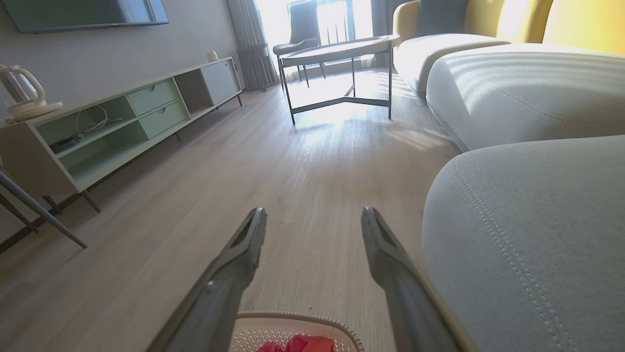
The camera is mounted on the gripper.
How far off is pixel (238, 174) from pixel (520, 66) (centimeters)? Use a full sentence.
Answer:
Pixel (520, 66) and pixel (238, 174) sit about 123.8 centimeters from each other.
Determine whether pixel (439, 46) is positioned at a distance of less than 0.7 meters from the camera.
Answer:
nope
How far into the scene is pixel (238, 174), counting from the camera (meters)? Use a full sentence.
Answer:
Pixel (238, 174) appears at a camera distance of 1.289 meters.
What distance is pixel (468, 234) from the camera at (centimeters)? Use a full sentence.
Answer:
Pixel (468, 234) appears at a camera distance of 34.2 centimeters.
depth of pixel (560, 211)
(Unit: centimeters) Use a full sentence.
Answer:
Pixel (560, 211) lies at roughly 27.1 centimeters from the camera.
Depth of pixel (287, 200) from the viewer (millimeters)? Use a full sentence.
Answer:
The camera sees pixel (287, 200) at a depth of 995 millimeters.
